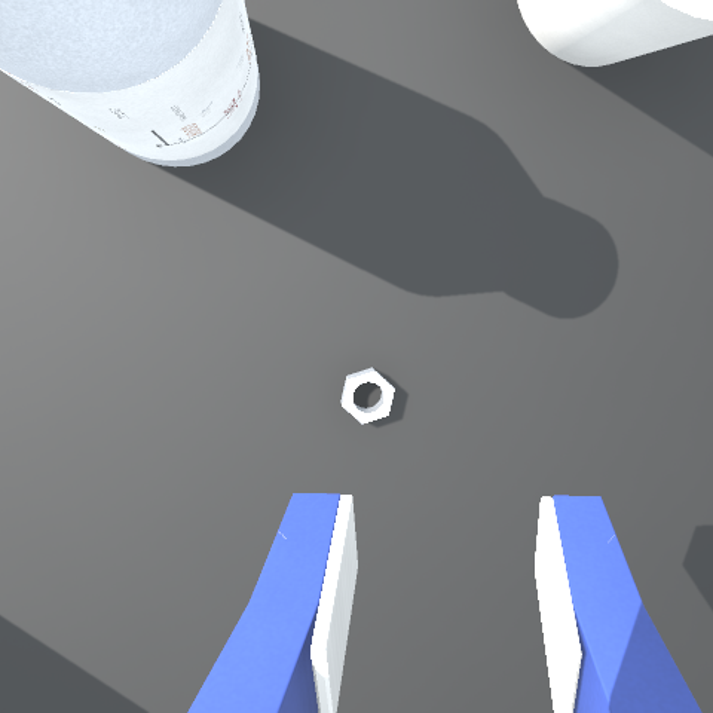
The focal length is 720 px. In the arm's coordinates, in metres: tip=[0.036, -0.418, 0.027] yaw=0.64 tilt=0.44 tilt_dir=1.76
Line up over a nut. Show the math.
Nut: pixel (373, 410)
Spot straight below the gripper: (380, 412)
Error right in the picture ≈ -0.002 m
Error up in the picture ≈ 0.000 m
Picture right, in the arm's axes = (cos(yaw), sin(yaw)) = (cos(0.64), sin(0.64)) = (0.802, 0.597)
Picture up, in the arm's axes = (-sin(yaw), cos(yaw)) = (-0.597, 0.802)
Move = error right × picture right + error up × picture up = -0.002 × (0.802, 0.597) + 0.000 × (-0.597, 0.802) = (-0.002, -0.001) m
New position = tip + move = (0.036, -0.418) + (-0.002, -0.001) = (0.034, -0.419) m
Distance to move = √((-0.002)² + (-0.001)²) = 0.002 m
Lined up before the move (within 0.02 m)? 0.002 < 0.02, so yes
